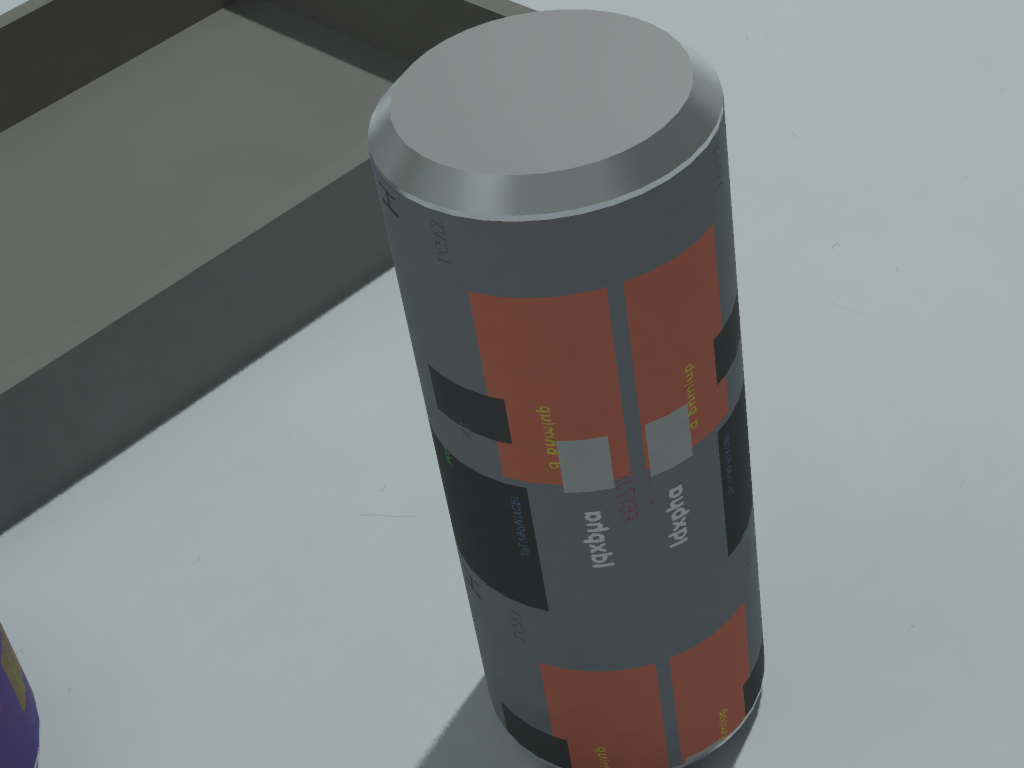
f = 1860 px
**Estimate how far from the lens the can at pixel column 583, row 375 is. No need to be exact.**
Roughly 275mm.

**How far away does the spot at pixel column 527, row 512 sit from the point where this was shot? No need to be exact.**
Roughly 296mm.

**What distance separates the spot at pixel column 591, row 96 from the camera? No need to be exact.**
Roughly 270mm.

